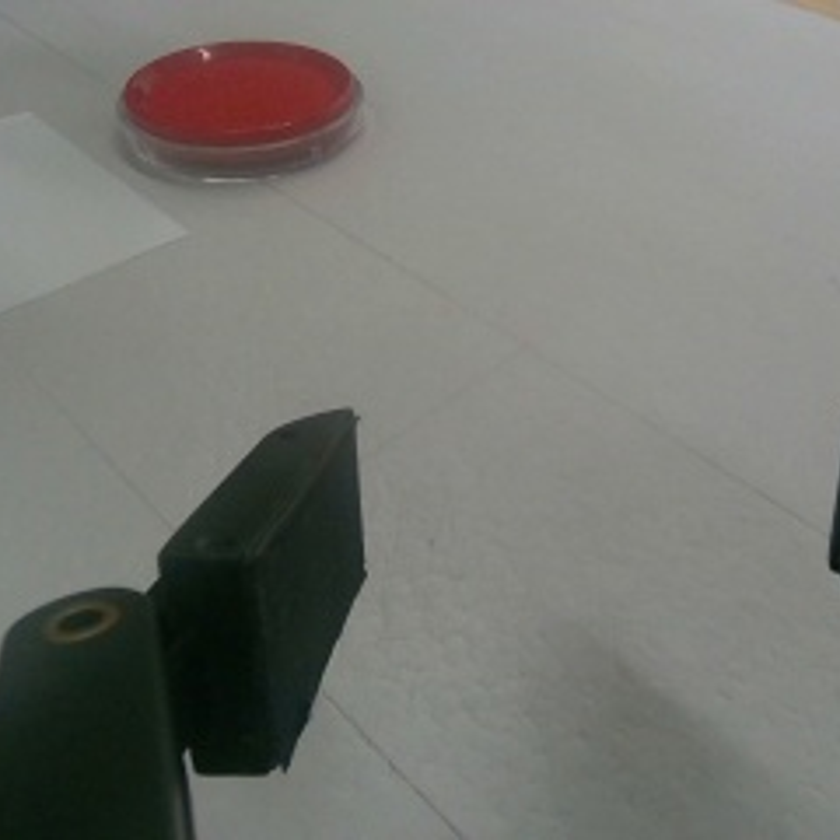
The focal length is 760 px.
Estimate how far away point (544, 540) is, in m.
0.154
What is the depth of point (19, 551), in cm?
14.6
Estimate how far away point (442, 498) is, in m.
0.160
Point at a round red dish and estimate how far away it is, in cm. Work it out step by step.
Location: (239, 106)
Edges: (124, 110), (355, 110)
Span in the image = 355 - 124 = 231 px
Physical span ≈ 7.3 cm
Distance from the camera = focal length · physical span / span in the image = 760 · 7.3 / 231 = 24.0 cm
